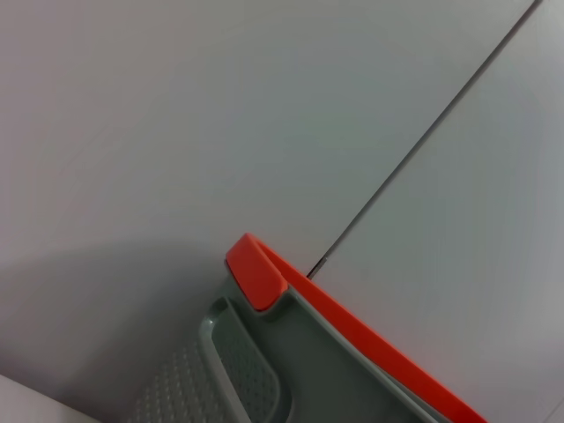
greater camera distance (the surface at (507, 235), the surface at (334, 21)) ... surface at (507, 235)
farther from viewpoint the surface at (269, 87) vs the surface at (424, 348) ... surface at (424, 348)
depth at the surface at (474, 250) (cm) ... 54
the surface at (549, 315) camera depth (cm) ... 60
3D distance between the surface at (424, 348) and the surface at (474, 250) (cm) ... 11
